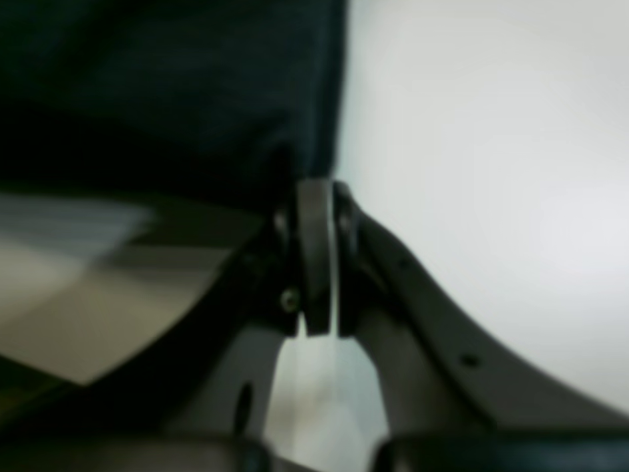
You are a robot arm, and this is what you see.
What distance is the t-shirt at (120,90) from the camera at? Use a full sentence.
Measured from the camera, the t-shirt at (120,90) is 13.6 cm away.
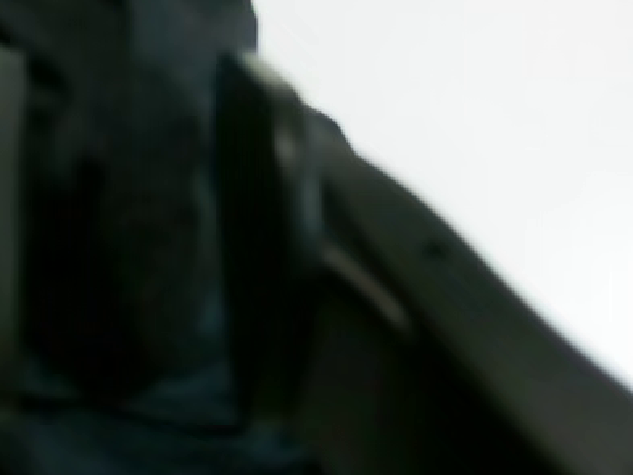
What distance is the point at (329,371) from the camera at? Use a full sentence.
Measured from the camera, the point at (329,371) is 9.1 cm away.
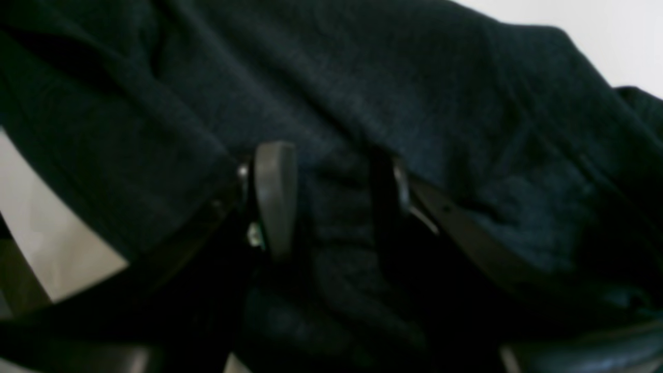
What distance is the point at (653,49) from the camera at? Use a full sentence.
Measured from the camera, the point at (653,49) is 12.2 cm away.
